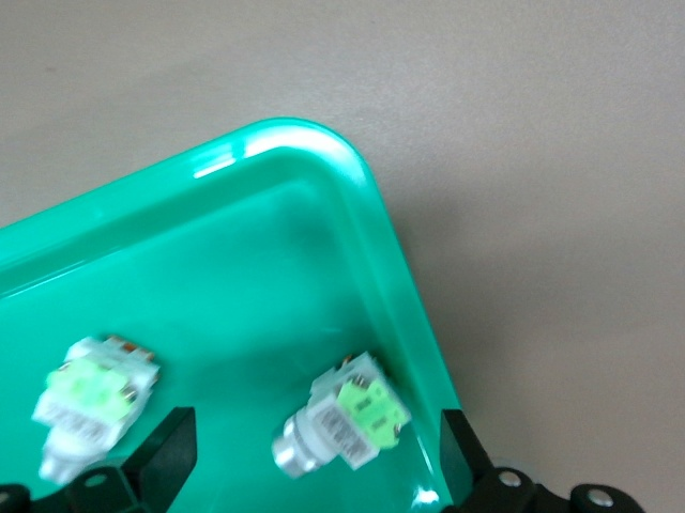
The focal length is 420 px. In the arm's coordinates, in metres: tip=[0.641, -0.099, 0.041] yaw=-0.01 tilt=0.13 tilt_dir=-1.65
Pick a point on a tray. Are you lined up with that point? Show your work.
Tray: pixel (215, 246)
Going straight down, the gripper lands at: (324, 379)
Gap right in the image ≈ -0.052 m
Gap up in the image ≈ 0.061 m
Image right, in the arm's axes = (cos(yaw), sin(yaw)) = (cos(-0.01), sin(-0.01)) = (1.000, -0.010)
Image up, in the arm's axes = (-sin(yaw), cos(yaw)) = (0.010, 1.000)
Move = gap right * image right + gap up * image up = -0.052 * (1.000, -0.010) + 0.061 * (0.010, 1.000) = (-0.051, 0.062) m
New position = tip + move = (0.641, -0.099) + (-0.051, 0.062) = (0.590, -0.037) m
Length of the move = sqrt((-0.051)^2 + 0.062^2) = 0.080 m
Lined up (within 0.02 m)? 0.080 >= 0.02, so no
